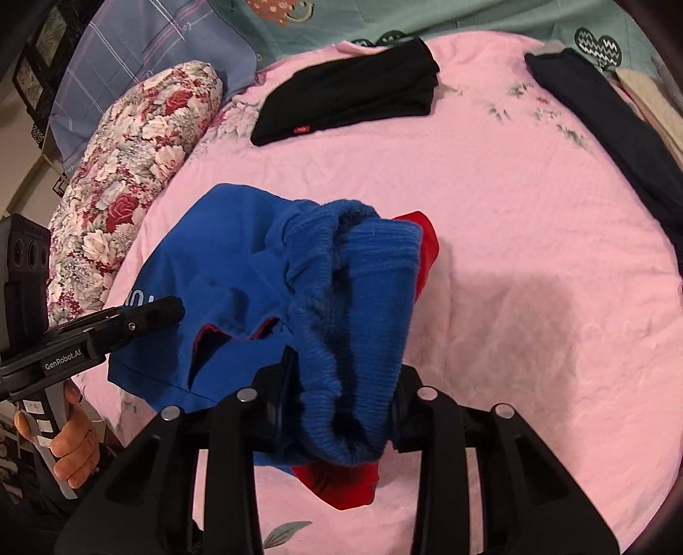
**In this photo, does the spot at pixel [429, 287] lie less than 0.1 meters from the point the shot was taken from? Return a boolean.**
False

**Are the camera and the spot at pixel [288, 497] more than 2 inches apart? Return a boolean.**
True

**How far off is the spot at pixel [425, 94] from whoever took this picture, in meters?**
0.245 meters.

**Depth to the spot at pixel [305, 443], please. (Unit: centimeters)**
7.7 centimeters.

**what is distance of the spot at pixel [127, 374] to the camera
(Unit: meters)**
0.131 meters.

